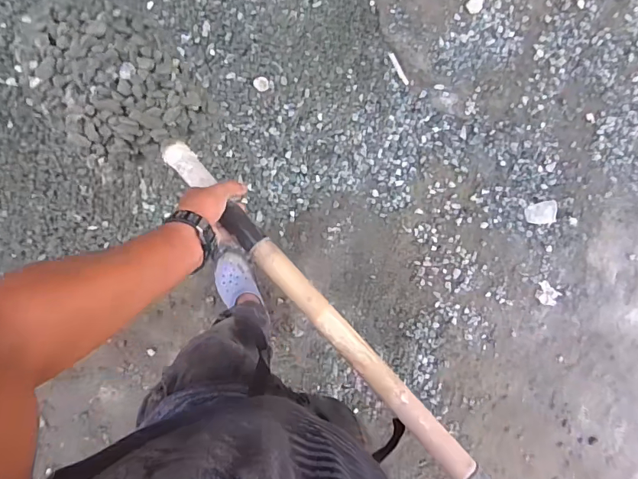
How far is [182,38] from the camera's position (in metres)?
1.284

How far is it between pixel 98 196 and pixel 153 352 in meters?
0.506

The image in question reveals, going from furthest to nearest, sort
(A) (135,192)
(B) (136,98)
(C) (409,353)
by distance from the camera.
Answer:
(C) (409,353)
(A) (135,192)
(B) (136,98)

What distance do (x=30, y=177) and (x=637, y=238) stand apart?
1.933 m

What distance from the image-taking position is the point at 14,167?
1.221 meters

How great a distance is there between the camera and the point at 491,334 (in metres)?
1.485

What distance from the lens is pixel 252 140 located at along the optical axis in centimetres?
132.0

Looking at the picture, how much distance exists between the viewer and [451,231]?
5.016ft

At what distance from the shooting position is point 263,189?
1.387 metres

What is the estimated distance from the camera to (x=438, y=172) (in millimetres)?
1538

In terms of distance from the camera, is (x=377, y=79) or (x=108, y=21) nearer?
(x=108, y=21)

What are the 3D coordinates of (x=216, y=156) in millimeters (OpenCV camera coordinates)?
(-300, -241, 1286)

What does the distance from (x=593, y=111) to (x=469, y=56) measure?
0.462m

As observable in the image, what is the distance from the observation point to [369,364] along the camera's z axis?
1.824 feet

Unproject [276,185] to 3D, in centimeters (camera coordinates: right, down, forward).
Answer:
(-13.5, -17.3, 140.2)

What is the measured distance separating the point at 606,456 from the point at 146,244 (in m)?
1.697

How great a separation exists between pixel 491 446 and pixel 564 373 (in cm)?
35.2

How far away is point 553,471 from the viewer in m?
1.441

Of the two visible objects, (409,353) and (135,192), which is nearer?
(135,192)

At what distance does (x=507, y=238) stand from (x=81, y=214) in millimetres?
1381

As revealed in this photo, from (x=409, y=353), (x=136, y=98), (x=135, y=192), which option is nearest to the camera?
(x=136, y=98)

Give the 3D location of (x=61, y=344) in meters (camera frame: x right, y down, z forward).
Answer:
(-0.207, 0.084, 0.348)

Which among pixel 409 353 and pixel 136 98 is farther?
pixel 409 353
